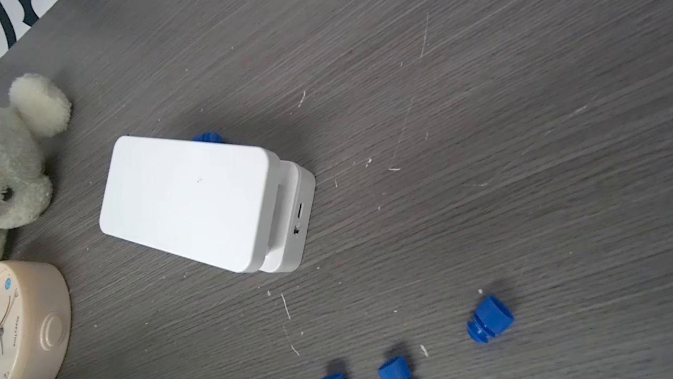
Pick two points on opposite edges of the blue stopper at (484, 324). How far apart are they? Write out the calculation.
Physical size ~ 2.2 cm
Opposite edges: (471, 338), (504, 305)
Size in the image = sqrt((504 - 471)**2 + (338 - 305)**2) = 47 px
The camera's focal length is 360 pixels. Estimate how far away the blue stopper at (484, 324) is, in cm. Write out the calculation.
Distance = focal length * physical size / size in the image = 360 * 2.2 / 47 = 16.9 cm
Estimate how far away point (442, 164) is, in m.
0.210
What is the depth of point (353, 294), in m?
0.224
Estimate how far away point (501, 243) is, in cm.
19.0
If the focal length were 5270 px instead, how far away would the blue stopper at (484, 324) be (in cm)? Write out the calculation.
Distance = focal length * physical size / size in the image = 5270 * 2.2 / 47 = 246.7 cm
